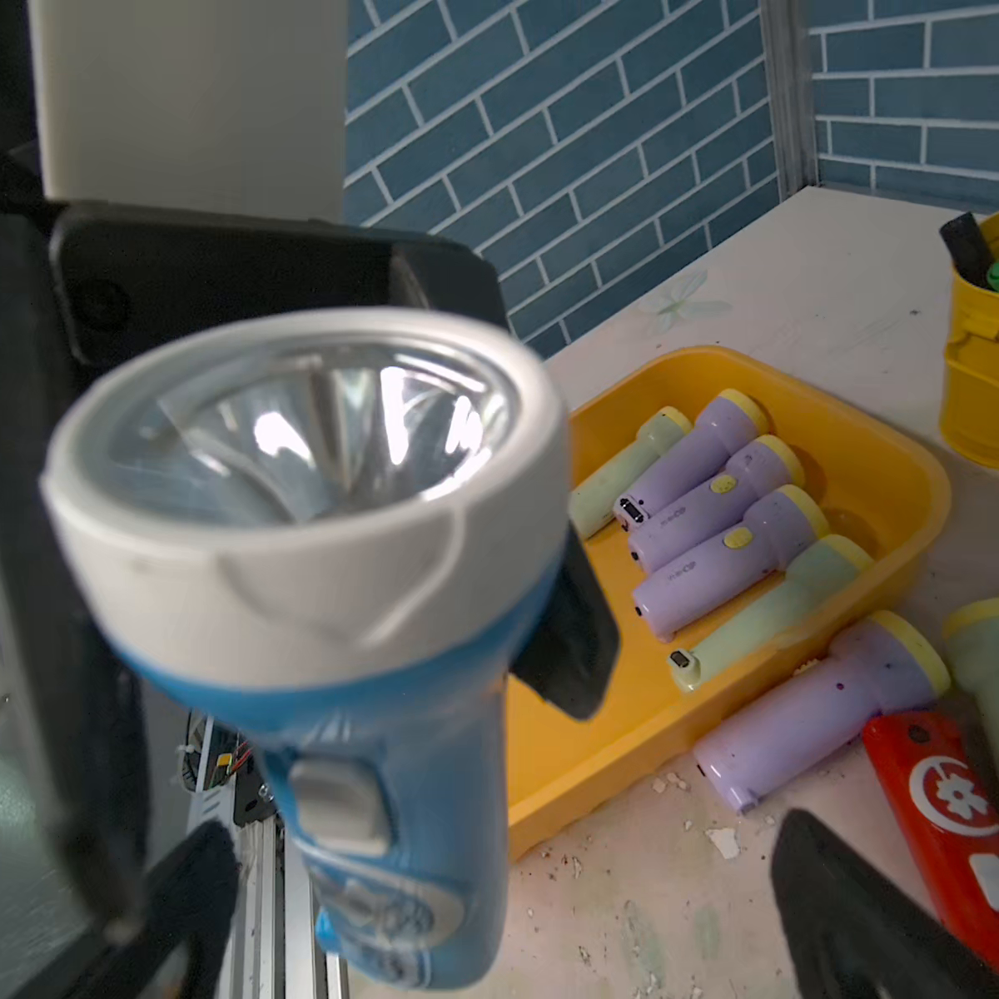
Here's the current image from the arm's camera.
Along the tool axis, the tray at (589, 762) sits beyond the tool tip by 5 inches.
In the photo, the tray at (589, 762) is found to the right of the gripper.
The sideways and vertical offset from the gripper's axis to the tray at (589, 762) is 2 inches right and 5 inches down.
